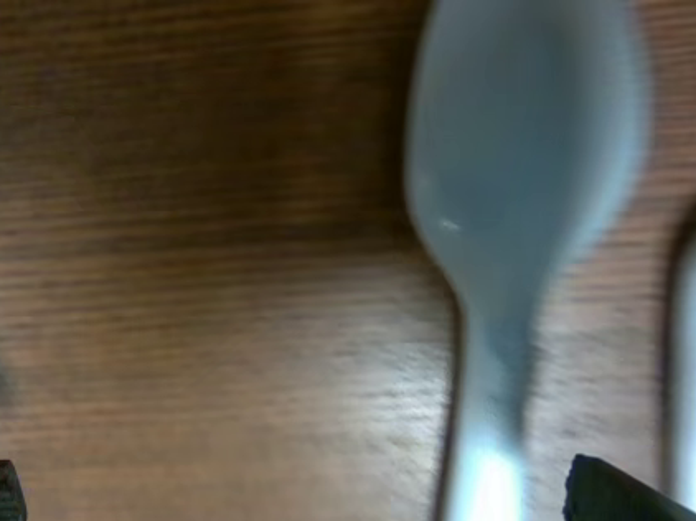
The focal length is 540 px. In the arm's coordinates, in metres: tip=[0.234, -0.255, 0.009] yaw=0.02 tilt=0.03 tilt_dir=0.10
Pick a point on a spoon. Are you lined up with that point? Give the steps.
Spoon: at (528, 93)
Going straight down, the gripper lands at: (278, 430)
Error right in the image ≈ 0.037 m
Error up in the image ≈ 0.066 m
Image right, in the arm's axes = (cos(yaw), sin(yaw)) = (cos(0.02), sin(0.02)) = (1.000, 0.020)
Image up, in the arm's axes = (-sin(yaw), cos(yaw)) = (-0.020, 1.000)
Move = error right × image right + error up × image up = 0.037 × (1.000, 0.020) + 0.066 × (-0.020, 1.000) = (0.036, 0.067) m
Target = tip + move = (0.234, -0.255) + (0.036, 0.067) = (0.270, -0.188) m
Length of the move = √(0.036² + 0.067²) = 0.076 m
Lined up (within 0.02 m)? 0.076 ≥ 0.02, so no
